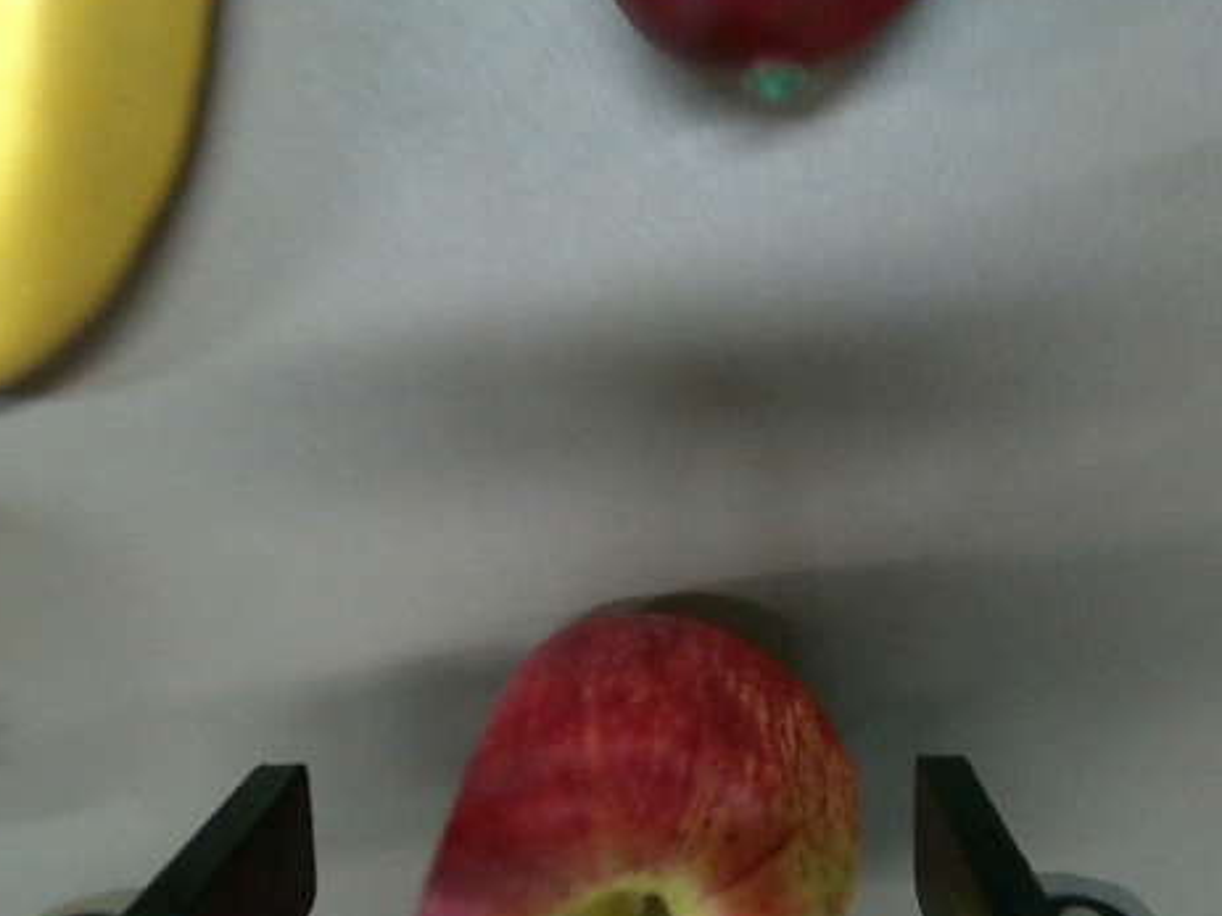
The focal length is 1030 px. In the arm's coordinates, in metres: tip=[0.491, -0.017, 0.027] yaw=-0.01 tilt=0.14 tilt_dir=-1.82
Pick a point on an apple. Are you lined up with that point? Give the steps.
Apple: pixel (637, 835)
Going straight down, the gripper lands at: (619, 783)
Offset right in the picture ≈ 0.005 m
Offset up in the picture ≈ 0.007 m (measured in the arm's xy plane; from this camera angle, the point appears below the landing spot)
Picture right, in the arm's axes = (cos(yaw), sin(yaw)) = (cos(-0.01), sin(-0.01)) = (1.000, -0.010)
Picture up, in the arm's axes = (-sin(yaw), cos(yaw)) = (0.010, 1.000)
Move = offset right × picture right + offset up × picture up = 0.005 × (1.000, -0.010) + 0.007 × (0.010, 1.000) = (0.005, 0.007) m
New position = tip + move = (0.491, -0.017) + (0.005, 0.007) = (0.496, -0.010) m
Length of the move = √(0.005² + 0.007²) = 0.009 m
Lined up (within 0.02 m)? 0.009 < 0.02, so yes
